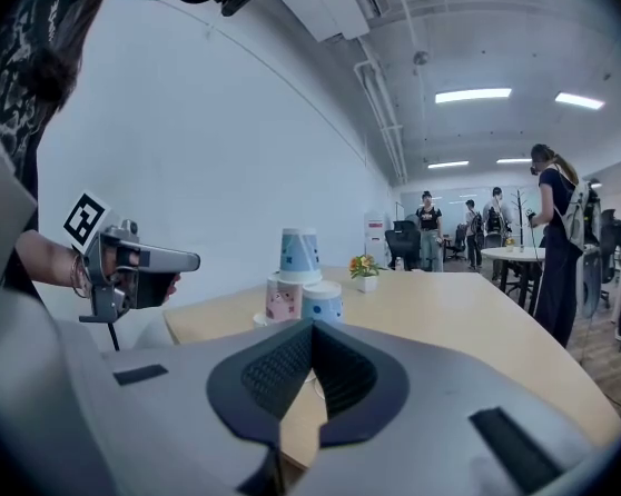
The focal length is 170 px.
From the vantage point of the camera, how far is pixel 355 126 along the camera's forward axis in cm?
225.2

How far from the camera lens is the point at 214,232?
63.9cm

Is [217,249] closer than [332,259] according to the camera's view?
Yes

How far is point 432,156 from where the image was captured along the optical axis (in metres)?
3.85

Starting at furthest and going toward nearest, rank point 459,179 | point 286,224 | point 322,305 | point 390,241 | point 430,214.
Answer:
point 459,179, point 430,214, point 390,241, point 286,224, point 322,305

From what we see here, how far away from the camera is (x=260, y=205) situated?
843mm

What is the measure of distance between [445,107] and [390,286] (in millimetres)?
4112

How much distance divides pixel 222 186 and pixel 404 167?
490.8cm

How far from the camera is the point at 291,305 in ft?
0.88

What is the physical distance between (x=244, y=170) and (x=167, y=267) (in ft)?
2.40

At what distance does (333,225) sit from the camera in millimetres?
1536

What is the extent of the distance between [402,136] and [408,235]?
10.904 feet

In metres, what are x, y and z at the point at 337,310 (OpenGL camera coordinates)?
(0.036, -0.084, -0.216)

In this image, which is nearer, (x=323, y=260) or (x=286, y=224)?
(x=286, y=224)

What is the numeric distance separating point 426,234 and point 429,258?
0.77 m

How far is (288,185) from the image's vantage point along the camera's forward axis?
3.345ft

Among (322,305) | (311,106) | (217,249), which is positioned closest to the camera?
(322,305)

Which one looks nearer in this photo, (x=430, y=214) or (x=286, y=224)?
(x=286, y=224)

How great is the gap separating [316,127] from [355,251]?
146.8 cm

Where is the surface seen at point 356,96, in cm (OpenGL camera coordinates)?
(83.8, 271.7, -226.0)

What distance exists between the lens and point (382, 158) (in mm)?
3920

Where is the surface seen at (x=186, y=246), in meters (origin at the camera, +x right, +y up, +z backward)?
(-0.463, -0.002, -0.545)

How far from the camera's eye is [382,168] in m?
3.93
